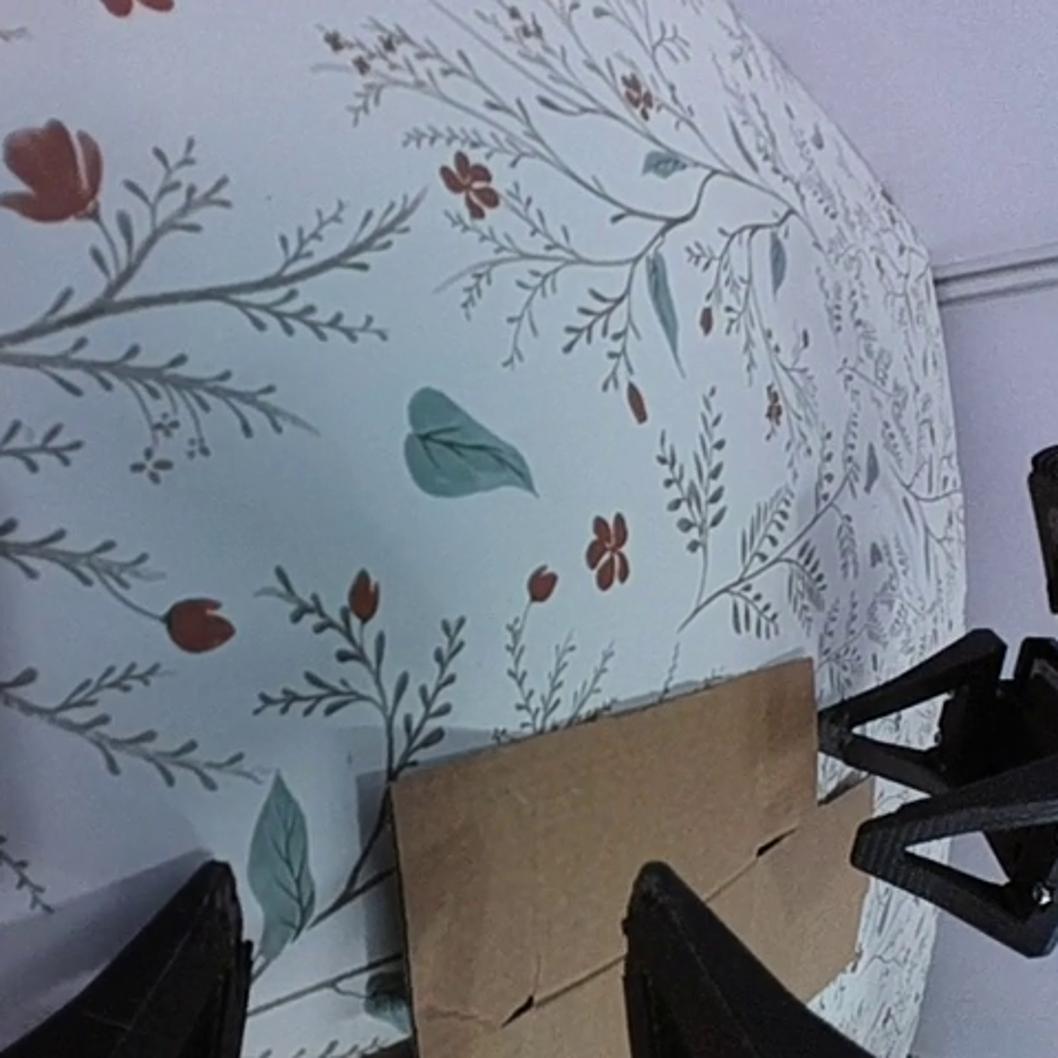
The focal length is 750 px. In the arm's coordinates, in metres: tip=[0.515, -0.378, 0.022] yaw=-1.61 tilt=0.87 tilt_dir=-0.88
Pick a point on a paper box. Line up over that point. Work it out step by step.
Paper box: pixel (523, 838)
Going straight down, the gripper lands at: (341, 862)
Gap right in the picture ~ 0.040 m
Gap up in the picture ~ -0.003 m
Picture right, in the arm's axes = (cos(yaw), sin(yaw)) = (cos(-1.61), sin(-1.61)) = (-0.039, -0.999)
Picture up, in the arm's axes = (-sin(yaw), cos(yaw)) = (0.999, -0.039)
Move = gap right * picture right + gap up * picture up = 0.040 * (-0.039, -0.999) + (-0.003) * (0.999, -0.039) = (-0.005, -0.040) m
Goal = tip + move = (0.515, -0.378) + (-0.005, -0.040) = (0.510, -0.418) m
Length of the move = sqrt((-0.005)**2 + (-0.040)**2) = 0.040 m
Lined up before moving (within 0.02 m)? 0.040 >= 0.02, so no
